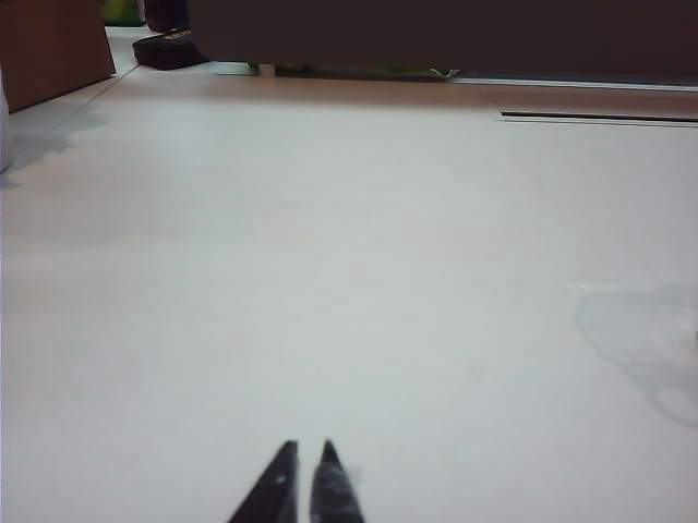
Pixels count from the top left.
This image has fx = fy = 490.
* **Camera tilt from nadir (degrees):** 54 deg
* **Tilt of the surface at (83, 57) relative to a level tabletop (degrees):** 86 deg
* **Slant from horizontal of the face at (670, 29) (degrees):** 86 deg
